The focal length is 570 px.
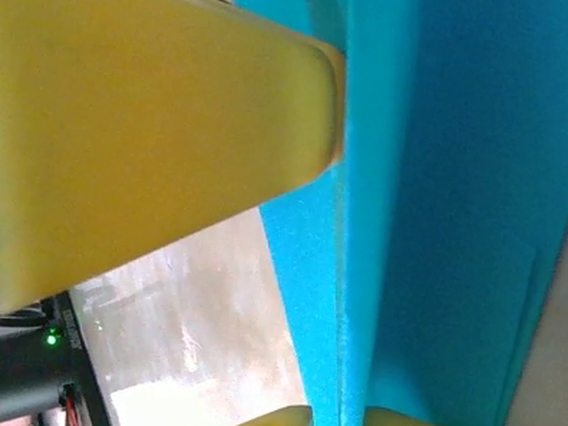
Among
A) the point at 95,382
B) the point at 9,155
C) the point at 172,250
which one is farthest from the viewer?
the point at 95,382

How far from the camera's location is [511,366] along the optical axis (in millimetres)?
74

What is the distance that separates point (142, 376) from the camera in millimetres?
268

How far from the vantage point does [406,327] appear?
89 mm

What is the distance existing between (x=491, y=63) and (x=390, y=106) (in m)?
0.016

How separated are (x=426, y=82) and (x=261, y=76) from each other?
29 mm

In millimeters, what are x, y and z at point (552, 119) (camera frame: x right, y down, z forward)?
(32, -11, 64)

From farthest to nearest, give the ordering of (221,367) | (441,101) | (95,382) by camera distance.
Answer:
(95,382) > (221,367) > (441,101)

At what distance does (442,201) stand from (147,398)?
0.224m

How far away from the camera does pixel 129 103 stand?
55 mm

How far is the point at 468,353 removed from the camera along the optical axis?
0.080 metres

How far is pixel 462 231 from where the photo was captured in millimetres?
78

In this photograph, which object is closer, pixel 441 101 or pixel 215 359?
pixel 441 101

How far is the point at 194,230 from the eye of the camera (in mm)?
63

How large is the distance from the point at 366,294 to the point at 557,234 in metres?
0.034

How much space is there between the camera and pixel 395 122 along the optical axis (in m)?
0.082

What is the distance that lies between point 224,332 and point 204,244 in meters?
0.027

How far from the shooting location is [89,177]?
0.180ft

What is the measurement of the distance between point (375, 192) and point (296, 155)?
2.3cm

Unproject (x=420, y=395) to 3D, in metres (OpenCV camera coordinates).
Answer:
(0.022, 0.029, 0.088)

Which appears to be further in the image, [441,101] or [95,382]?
[95,382]

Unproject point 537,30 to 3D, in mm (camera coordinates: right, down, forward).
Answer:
(30, -21, 64)

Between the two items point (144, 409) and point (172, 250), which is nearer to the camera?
point (172, 250)
